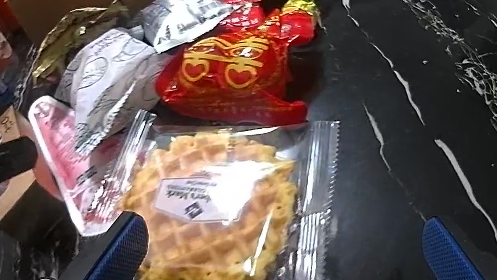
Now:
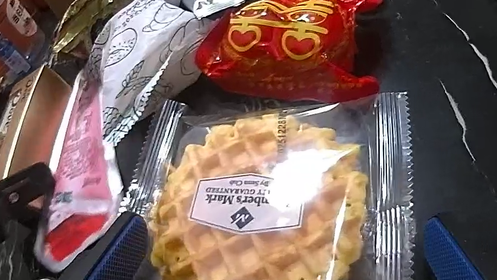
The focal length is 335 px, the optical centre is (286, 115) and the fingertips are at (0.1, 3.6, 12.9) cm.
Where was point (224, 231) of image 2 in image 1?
[179, 220]
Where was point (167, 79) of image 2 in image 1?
[131, 103]
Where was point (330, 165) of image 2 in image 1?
[266, 175]
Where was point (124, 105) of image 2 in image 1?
[94, 122]
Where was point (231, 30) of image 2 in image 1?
[185, 63]
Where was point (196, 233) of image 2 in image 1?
[157, 220]
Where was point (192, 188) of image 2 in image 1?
[156, 184]
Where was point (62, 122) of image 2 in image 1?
[39, 136]
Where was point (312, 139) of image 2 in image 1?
[256, 153]
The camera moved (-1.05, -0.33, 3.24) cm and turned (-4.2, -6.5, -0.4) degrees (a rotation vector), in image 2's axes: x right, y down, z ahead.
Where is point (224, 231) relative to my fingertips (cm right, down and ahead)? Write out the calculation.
In image 1: (179, 220)
Lens distortion: too large to triangulate
Depth by eye ≈ 10.9 cm
Right of the camera ≈ -2.1 cm
Down from the camera ≈ 4.0 cm
From the fingertips = (right, down, depth) − fingertips = (-2.1, 4.0, 10.9) − (0.1, 3.6, 12.9) = (-2.2, 0.4, -2.0) cm
Would closing now pinch that exact spot? maybe
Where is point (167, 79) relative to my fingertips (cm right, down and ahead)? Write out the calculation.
In image 1: (131, 103)
Lens distortion: too large to triangulate
Depth by eye ≈ 16.9 cm
Right of the camera ≈ -6.3 cm
Down from the camera ≈ -1.9 cm
From the fingertips = (right, down, depth) − fingertips = (-6.3, -1.9, 16.9) − (0.1, 3.6, 12.9) = (-6.4, -5.5, 4.0) cm
Would closing now pinch that exact spot? no
